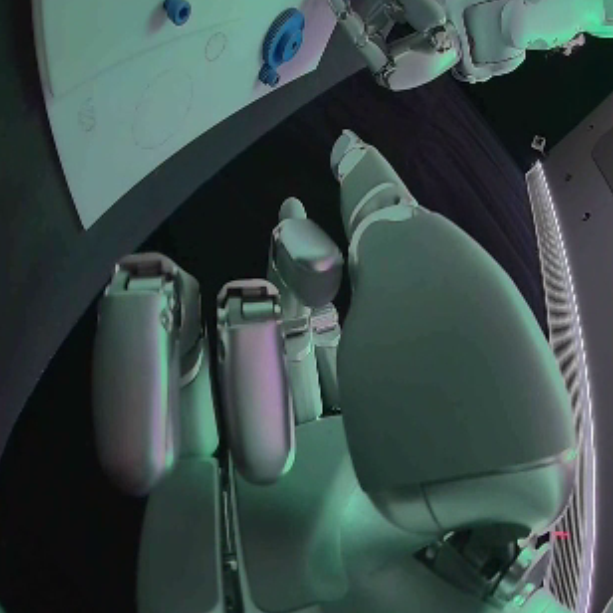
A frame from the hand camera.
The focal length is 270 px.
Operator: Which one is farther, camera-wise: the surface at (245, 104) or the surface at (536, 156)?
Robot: The surface at (536, 156) is the farther one.
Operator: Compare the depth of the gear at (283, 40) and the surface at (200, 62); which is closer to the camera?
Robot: The surface at (200, 62).
